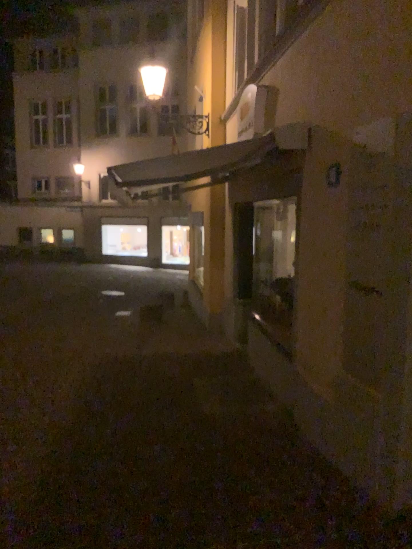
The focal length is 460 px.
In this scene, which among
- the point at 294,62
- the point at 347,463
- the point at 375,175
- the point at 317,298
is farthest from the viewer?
the point at 294,62

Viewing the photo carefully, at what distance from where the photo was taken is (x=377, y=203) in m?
2.74

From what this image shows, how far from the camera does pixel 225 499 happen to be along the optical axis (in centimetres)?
281

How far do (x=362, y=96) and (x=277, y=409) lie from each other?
9.17ft

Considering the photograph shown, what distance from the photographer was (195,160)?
438 cm

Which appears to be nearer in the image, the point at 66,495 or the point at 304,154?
the point at 66,495

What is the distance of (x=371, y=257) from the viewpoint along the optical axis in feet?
9.28

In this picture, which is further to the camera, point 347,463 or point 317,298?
point 317,298

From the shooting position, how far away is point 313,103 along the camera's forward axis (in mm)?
3590

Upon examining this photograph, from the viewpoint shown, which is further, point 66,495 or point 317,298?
point 317,298

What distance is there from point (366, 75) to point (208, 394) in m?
3.20

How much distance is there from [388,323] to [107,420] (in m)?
2.59

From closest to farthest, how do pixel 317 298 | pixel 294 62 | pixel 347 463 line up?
pixel 347 463 < pixel 317 298 < pixel 294 62

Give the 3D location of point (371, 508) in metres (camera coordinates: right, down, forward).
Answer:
(0.95, 1.37, 2.62)

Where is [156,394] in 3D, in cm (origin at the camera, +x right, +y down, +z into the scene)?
(-49, 128, 467)

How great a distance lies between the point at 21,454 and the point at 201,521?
5.09ft

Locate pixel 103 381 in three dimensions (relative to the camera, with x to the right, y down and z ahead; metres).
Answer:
(-1.09, 1.21, 4.93)

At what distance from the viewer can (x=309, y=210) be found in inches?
146

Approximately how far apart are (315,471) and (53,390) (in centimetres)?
273

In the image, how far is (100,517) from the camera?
2682mm

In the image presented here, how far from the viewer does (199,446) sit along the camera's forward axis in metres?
3.55

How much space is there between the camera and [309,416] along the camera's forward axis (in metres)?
3.73

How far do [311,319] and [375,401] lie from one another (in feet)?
3.47
